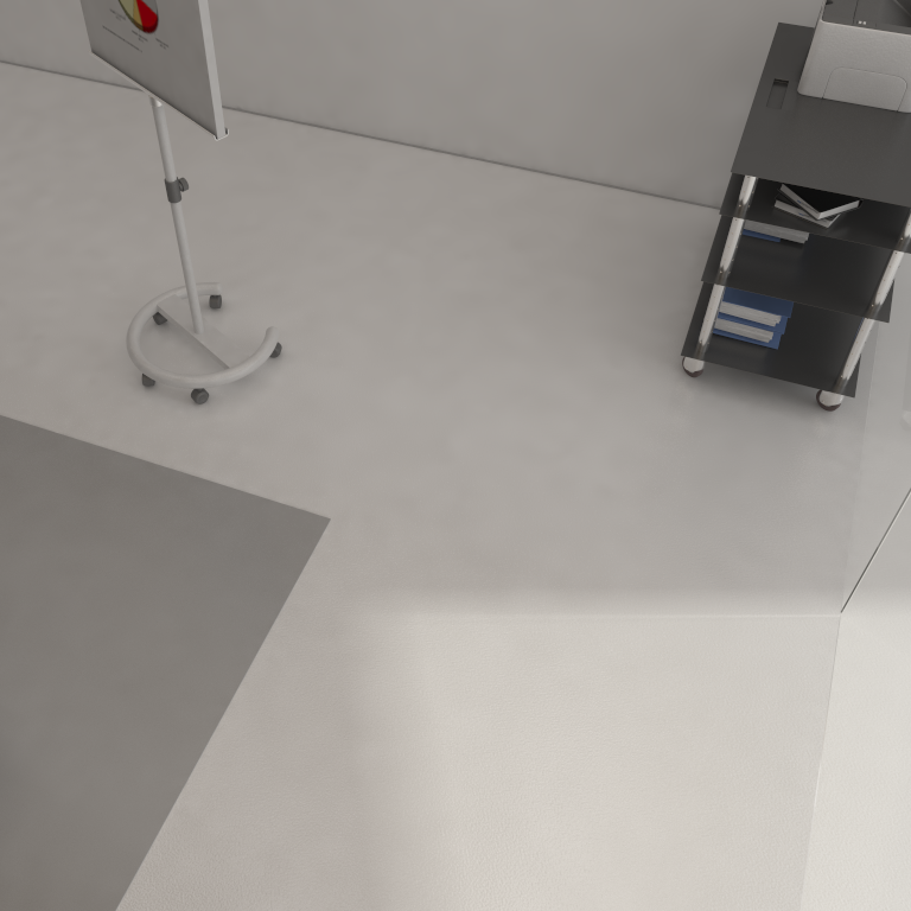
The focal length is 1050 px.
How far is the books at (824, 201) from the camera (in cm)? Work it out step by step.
Edge pixels: (779, 190), (858, 206)
Physical size ~ 24.0 cm
Apparent size = sqrt((858 - 779)**2 + (206 - 190)**2) = 81 px
Depth = focal length * physical size / apparent size = 1050 * 24.0 / 81 = 311.1 cm
